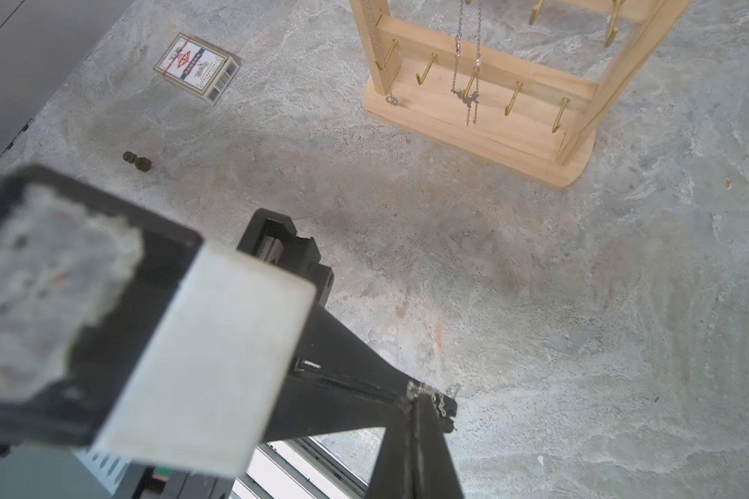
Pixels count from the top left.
Before I pick it up, is the small printed box wider than 4.5 inches?
no

What is the maximum extent of the small printed box (inches)? A rough figure will do. Tell me briefly.
4 inches end to end.

Which would the camera see as farther away: the small printed box or the jewelry display stand? Answer in a sentence.
The small printed box is farther.

